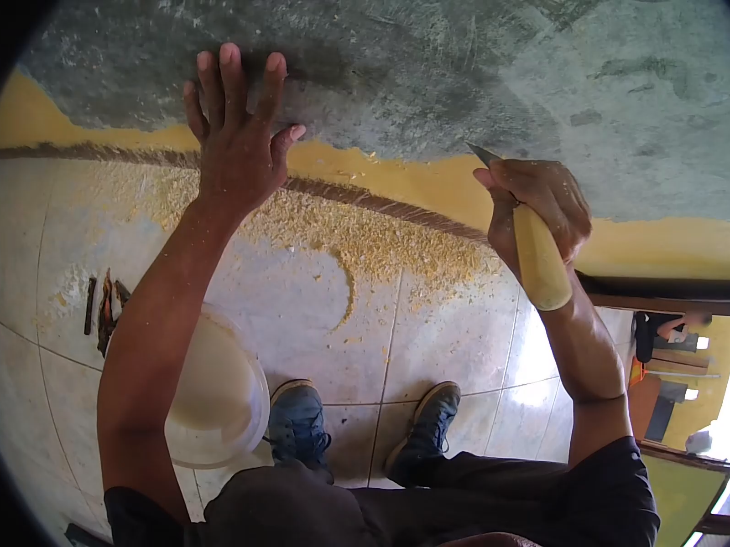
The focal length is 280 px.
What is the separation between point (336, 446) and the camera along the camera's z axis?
0.501 metres

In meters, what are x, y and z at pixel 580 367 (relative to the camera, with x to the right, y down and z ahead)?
(0.232, 0.104, 0.227)

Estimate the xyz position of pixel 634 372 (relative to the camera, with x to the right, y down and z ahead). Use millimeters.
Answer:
(2189, 826, 1384)

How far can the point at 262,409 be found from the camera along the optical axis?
0.928ft

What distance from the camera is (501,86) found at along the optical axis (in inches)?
5.56

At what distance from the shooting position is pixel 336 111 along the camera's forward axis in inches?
8.64

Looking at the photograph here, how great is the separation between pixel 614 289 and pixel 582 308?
78.2 cm

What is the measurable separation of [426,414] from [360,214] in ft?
1.436

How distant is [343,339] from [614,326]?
1.533 metres

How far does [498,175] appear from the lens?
0.563 feet

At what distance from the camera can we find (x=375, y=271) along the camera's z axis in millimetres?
533

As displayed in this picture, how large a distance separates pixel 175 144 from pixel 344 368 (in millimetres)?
478

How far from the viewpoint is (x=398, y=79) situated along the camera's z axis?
0.163 metres

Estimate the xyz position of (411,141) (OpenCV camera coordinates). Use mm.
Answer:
(43, -130, 253)

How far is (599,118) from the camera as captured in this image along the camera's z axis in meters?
0.126

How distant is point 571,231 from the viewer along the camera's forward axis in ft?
0.473

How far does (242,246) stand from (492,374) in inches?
26.57

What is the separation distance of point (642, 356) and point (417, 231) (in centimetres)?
213.7
